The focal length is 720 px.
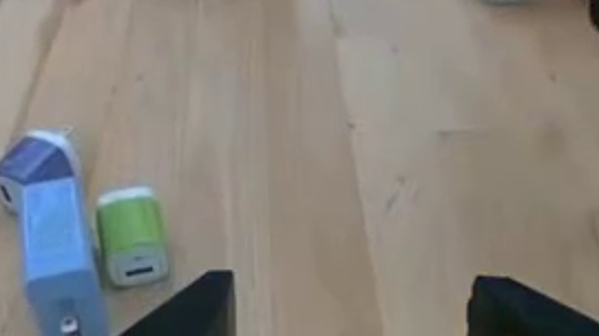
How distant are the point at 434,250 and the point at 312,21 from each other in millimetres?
217

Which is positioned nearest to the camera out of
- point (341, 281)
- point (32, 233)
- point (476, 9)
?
point (32, 233)

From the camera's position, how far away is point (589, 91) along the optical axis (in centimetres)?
45.1

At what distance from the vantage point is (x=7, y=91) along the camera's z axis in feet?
1.44

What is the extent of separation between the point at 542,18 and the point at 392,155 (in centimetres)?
19.4

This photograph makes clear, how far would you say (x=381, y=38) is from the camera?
1.605ft

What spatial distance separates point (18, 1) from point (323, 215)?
0.30m

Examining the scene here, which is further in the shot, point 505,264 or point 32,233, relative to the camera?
point 505,264

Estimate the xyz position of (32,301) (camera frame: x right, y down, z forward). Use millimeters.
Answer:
(-107, 53, 281)

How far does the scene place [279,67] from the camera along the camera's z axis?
0.46m

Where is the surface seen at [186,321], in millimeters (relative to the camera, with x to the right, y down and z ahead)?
(-13, 18, 84)

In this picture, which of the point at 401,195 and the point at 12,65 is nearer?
the point at 401,195

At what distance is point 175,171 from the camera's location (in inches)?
15.30

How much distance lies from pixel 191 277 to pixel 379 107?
166mm

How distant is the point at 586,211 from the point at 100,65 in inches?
11.99

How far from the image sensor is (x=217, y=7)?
51.7 centimetres

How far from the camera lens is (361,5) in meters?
0.52

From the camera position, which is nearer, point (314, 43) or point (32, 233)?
point (32, 233)

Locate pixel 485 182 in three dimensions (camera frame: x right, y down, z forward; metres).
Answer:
(0.100, 0.008, 0.388)

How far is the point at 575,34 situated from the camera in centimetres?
49.8

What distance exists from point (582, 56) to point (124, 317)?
1.122ft

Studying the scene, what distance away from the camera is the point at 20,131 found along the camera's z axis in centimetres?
41.0

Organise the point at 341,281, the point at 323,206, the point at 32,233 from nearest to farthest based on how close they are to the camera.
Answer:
the point at 32,233
the point at 341,281
the point at 323,206
